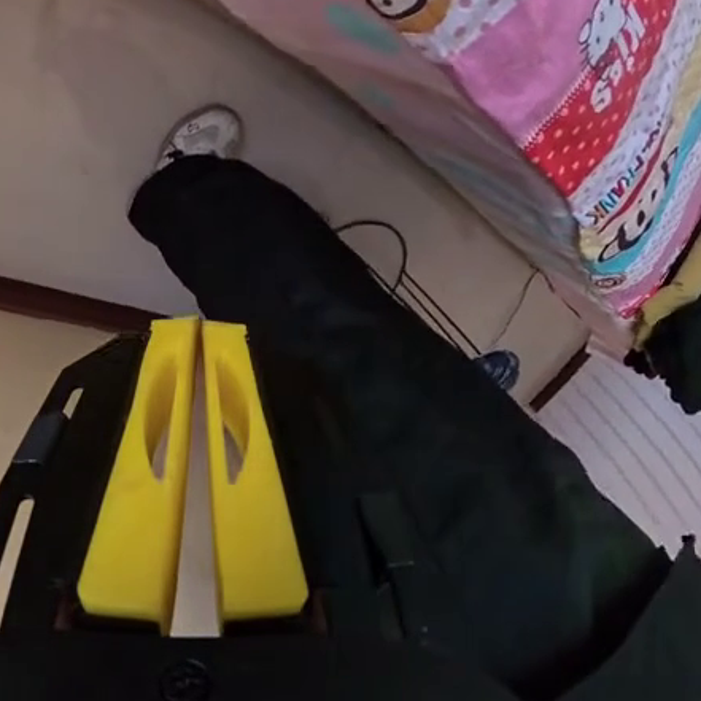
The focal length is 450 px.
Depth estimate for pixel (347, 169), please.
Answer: about 0.971 m
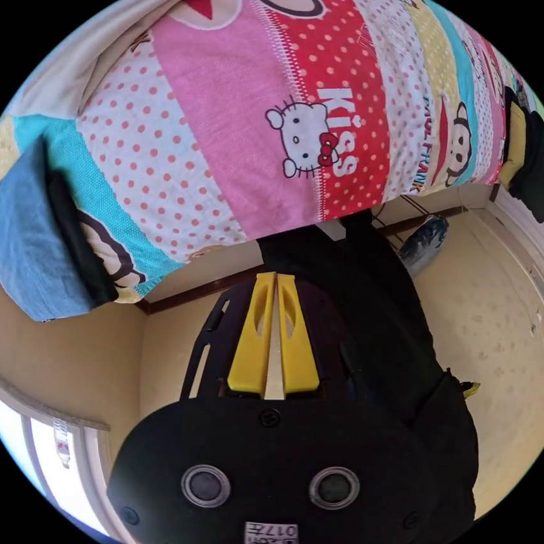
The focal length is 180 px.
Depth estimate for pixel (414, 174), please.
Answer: about 0.204 m
